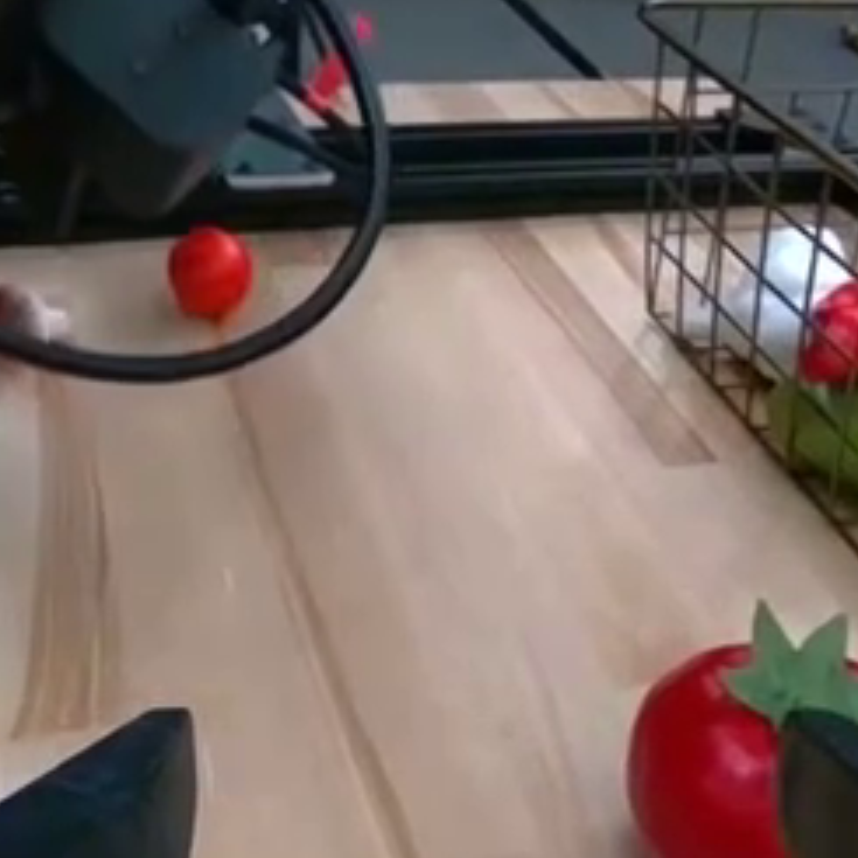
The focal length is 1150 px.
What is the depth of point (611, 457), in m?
0.415
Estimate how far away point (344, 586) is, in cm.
35.2
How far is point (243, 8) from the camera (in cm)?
30.4
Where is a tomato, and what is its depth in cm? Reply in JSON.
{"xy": [208, 267], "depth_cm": 44.5}
